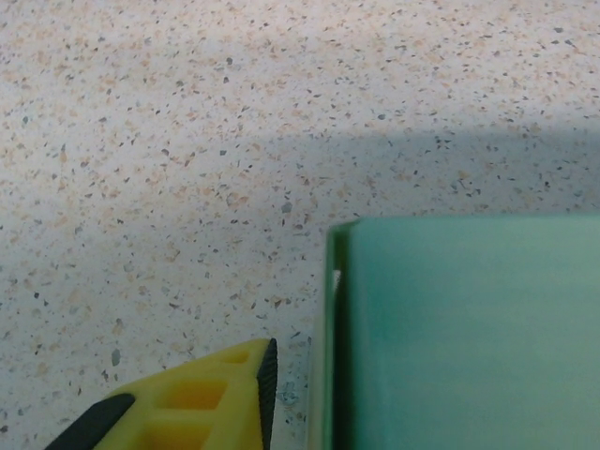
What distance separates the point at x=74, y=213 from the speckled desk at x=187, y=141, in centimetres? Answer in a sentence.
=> A string stretched from the point at x=74, y=213 to the speckled desk at x=187, y=141 would measure 5.6 cm.
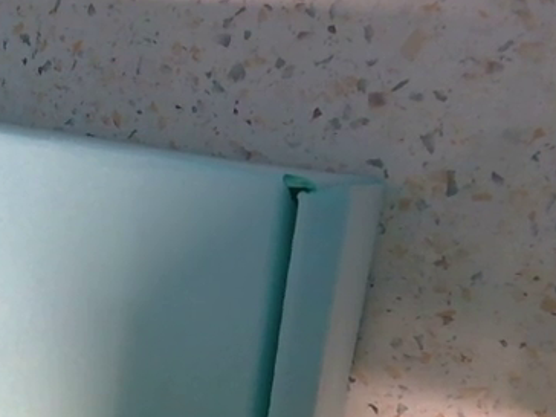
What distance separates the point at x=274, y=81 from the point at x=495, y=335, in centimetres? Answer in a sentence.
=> A string stretched from the point at x=274, y=81 to the point at x=495, y=335 would measure 6.5 cm.
